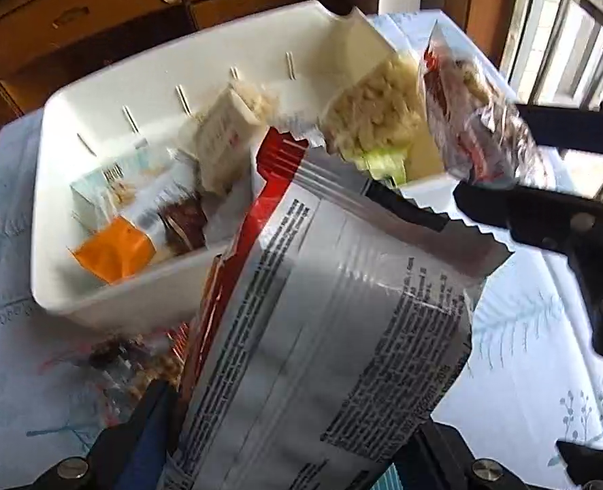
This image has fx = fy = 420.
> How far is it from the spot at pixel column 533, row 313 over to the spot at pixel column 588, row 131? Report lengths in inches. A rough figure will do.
Somewhere around 8 inches.
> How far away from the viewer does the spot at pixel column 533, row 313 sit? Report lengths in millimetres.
The spot at pixel column 533, row 313 sits about 283 millimetres away.
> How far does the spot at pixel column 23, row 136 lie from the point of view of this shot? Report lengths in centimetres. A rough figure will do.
Somewhere near 44 centimetres.
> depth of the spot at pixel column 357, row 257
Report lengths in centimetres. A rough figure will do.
The spot at pixel column 357, row 257 sits about 9 centimetres away.
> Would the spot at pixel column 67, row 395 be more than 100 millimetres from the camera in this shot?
Yes.
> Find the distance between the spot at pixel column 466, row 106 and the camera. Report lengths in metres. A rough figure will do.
Approximately 0.13 metres.
